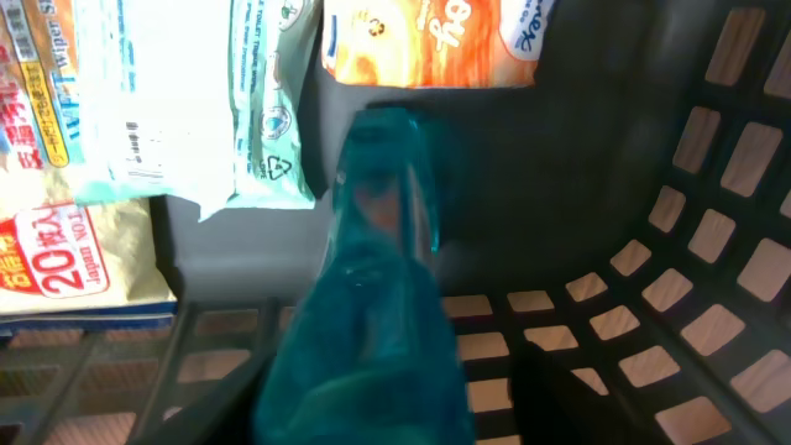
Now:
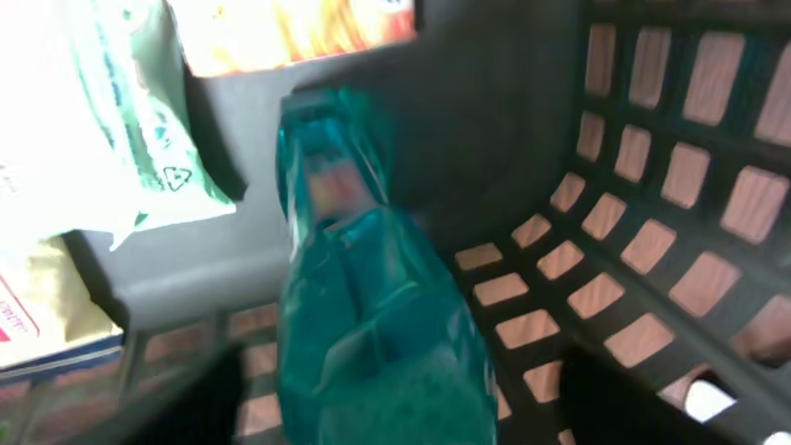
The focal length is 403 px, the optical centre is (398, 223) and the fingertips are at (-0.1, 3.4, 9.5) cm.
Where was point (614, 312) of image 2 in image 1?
[670, 390]
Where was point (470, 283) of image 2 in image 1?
[520, 326]
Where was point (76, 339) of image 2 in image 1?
[136, 298]
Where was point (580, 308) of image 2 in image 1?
[631, 374]
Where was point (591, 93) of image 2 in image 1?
[677, 169]
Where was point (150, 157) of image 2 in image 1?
[261, 144]
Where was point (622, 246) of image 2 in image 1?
[683, 323]
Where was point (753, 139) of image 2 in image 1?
out of view
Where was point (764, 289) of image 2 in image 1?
out of view
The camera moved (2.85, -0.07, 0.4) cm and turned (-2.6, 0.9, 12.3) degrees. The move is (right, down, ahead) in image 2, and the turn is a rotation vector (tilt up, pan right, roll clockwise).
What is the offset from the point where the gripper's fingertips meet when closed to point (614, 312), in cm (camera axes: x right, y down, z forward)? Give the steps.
In image 1: (670, 390)
Lens distortion: small
With the camera's turn undone = (670, 390) rotated by (2.6, -0.9, -12.3) degrees = (684, 308)
Shift in x = 684 - 614 = 70 px
Pixels from centre = 684 - 398 = 286 px
Depth = (focal length * move right - pixels from centre * move ahead) / shift = (403 * 2.85 - 286 * 0.4) / 70 = (1148.55 - 114.4) / 70 = 1034.15 / 70 = 14.8 cm
Right of the camera = (x - centre x) * depth / focal length = (614 - 398) * 14.8 / 403 = 7.9 cm
Down from the camera = (y - centre y) * depth / focal length = (312 - 223) * 14.8 / 403 = 3.3 cm
Offset = (right, down, depth) - fingertips = (7.9, 3.3, 14.8) - (-0.1, 3.4, 9.5) = (8.0, -0.1, 5.3) cm
If I closed now, would that point be between the fingertips? no
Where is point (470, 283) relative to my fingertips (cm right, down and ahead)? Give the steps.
In image 1: (520, 326)
Lens distortion: small
With the camera's turn undone = (520, 326) rotated by (2.6, -0.9, -12.3) degrees = (529, 279)
Shift in x = 529 - 470 = 59 px
Pixels from centre = 529 - 398 = 131 px
Depth = (focal length * move right - pixels from centre * move ahead) / shift = (403 * 2.85 - 131 * 0.4) / 59 = (1148.55 - 52.4) / 59 = 1096.15 / 59 = 18.6 cm
Right of the camera = (x - centre x) * depth / focal length = (470 - 398) * 18.6 / 403 = 3.3 cm
Down from the camera = (y - centre y) * depth / focal length = (283 - 223) * 18.6 / 403 = 2.8 cm
Offset = (right, down, depth) - fingertips = (3.3, 2.8, 18.6) - (-0.1, 3.4, 9.5) = (3.4, -0.6, 9.1) cm
If I closed now, would that point be between the fingertips? no
